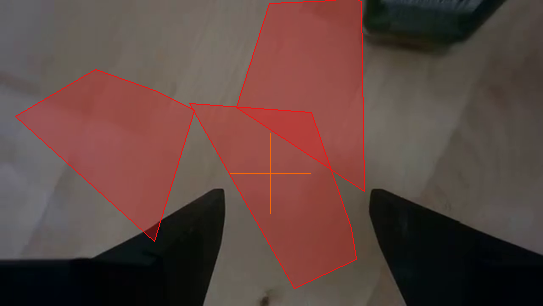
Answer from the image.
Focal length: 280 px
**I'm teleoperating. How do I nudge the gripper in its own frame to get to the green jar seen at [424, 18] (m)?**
0.048 m to the right / 0.069 m up / 0.019 m forward.

